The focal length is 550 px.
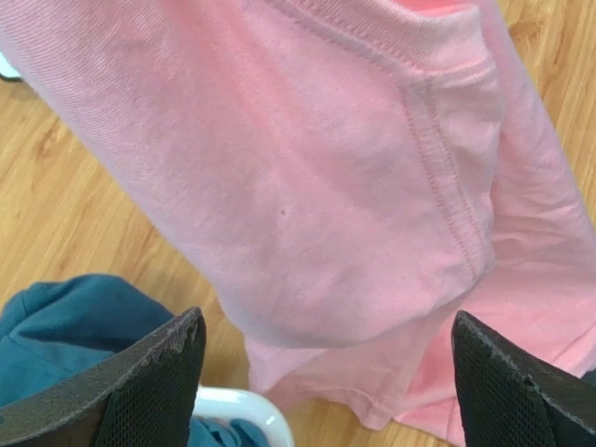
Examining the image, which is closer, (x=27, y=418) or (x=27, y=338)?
(x=27, y=418)

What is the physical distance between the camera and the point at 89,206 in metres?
0.55

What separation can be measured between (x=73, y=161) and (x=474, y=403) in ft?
1.80

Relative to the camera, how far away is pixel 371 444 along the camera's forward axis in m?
0.36

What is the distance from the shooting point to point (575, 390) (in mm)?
90

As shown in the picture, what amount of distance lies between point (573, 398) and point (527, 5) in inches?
18.70

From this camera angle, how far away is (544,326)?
0.33 metres

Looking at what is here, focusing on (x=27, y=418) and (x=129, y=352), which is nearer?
(x=27, y=418)

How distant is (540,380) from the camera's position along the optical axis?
0.09 meters

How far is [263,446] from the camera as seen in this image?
270 mm

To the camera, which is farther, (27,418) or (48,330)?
(48,330)

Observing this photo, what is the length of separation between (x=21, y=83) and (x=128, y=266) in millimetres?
320

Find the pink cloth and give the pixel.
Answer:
[315,148]

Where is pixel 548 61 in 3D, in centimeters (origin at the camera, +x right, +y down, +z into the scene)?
(20.6, -13.3, 44.6)

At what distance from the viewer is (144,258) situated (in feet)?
1.64

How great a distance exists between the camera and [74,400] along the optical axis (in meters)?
0.09

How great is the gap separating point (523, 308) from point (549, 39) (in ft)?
0.83

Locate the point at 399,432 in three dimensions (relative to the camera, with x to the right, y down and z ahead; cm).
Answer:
(6.9, 14.1, 36.0)
